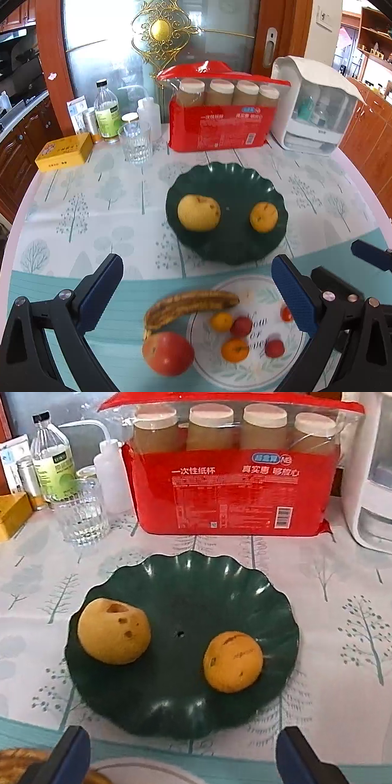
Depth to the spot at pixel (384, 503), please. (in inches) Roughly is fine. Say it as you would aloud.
sixteen inches
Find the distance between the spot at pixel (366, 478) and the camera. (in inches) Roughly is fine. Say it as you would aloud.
sixteen inches
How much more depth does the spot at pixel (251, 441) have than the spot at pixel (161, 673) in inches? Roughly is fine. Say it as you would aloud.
three inches
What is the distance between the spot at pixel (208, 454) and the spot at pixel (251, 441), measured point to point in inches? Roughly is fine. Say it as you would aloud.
two inches
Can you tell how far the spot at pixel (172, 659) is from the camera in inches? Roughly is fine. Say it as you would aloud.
thirteen inches
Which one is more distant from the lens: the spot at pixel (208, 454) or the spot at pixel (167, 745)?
the spot at pixel (208, 454)
